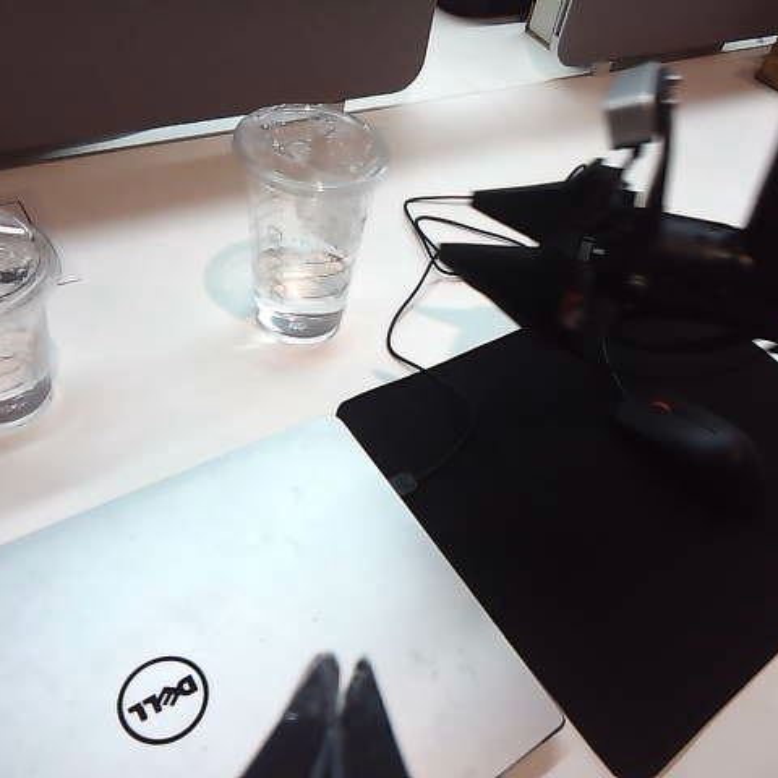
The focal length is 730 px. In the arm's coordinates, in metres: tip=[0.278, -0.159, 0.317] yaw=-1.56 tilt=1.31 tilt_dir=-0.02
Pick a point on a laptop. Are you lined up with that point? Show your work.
Laptop: at (136, 641)
Spot straight below the gripper: below the picture
Gap right in the picture ≈ -0.094 m
Gap up in the picture ≈ 0.133 m
Picture right, in the arm's axes = (cos(yaw), sin(yaw)) = (cos(-1.56), sin(-1.56)) = (0.011, -1.000)
Picture up, in the arm's axes = (-sin(yaw), cos(yaw)) = (1.000, 0.011)
Move = gap right × picture right + gap up × picture up = -0.094 × (0.011, -1.000) + 0.133 × (1.000, 0.011) = (0.132, 0.095) m
Target = tip + move = (0.278, -0.159) + (0.132, 0.095) = (0.410, -0.064) m
Distance to move = √(0.132² + 0.095²) = 0.163 m
Lined up (within 0.02 m)? 0.163 ≥ 0.02, so no
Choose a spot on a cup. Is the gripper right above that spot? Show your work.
Cup: at (313, 158)
Spot straight below the gripper: below the picture
Gap right in the picture ≈ -0.042 m
Gap up in the picture ≈ 0.383 m
Picture right, in the arm's axes = (cos(yaw), sin(yaw)) = (cos(-1.56), sin(-1.56)) = (0.011, -1.000)
Picture up, in the arm's axes = (-sin(yaw), cos(yaw)) = (1.000, 0.011)
Move = gap right × picture right + gap up × picture up = -0.042 × (0.011, -1.000) + 0.383 × (1.000, 0.011) = (0.383, 0.046) m
Target = tip + move = (0.278, -0.159) + (0.383, 0.046) = (0.661, -0.113) m
Distance to move = √(0.383² + 0.046²) = 0.386 m
Lined up (within 0.02 m)? 0.386 ≥ 0.02, so no
